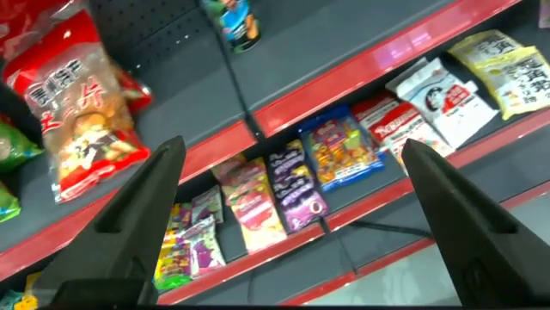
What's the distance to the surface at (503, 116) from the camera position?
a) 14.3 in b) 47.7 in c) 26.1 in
c) 26.1 in

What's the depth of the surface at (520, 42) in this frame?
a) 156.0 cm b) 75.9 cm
b) 75.9 cm

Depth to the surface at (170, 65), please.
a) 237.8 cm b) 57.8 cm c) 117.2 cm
b) 57.8 cm

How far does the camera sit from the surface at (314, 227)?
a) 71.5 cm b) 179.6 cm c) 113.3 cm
a) 71.5 cm

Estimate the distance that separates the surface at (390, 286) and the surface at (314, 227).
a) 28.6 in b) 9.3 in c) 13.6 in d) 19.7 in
d) 19.7 in

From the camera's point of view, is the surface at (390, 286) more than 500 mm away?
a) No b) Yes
b) Yes

